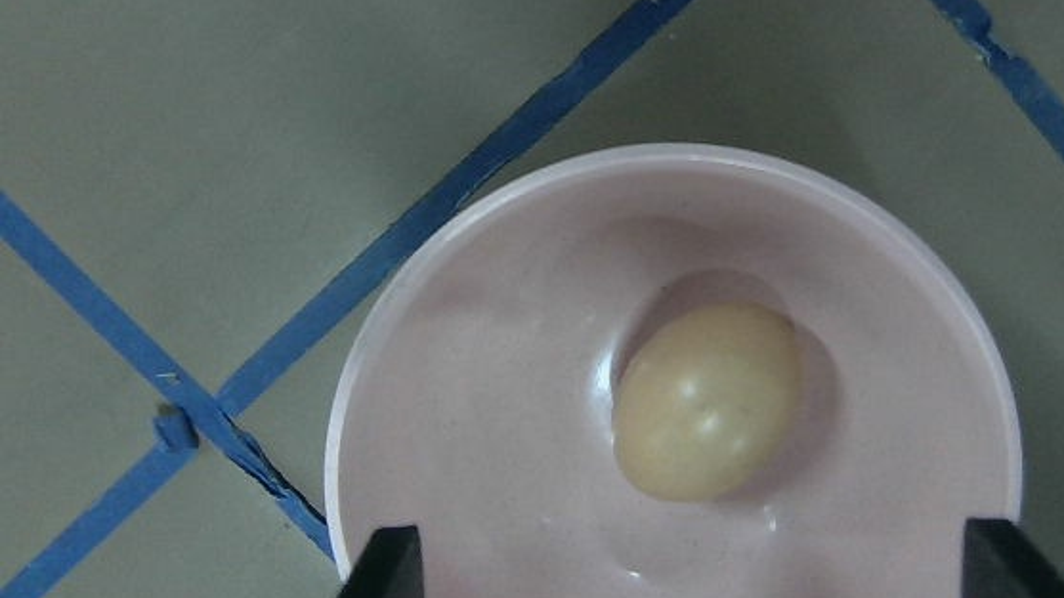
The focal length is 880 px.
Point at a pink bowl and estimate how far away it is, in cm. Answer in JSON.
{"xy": [468, 434], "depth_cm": 23.4}
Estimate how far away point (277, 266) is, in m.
0.252
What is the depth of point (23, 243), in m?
0.250
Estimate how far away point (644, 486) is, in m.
0.230
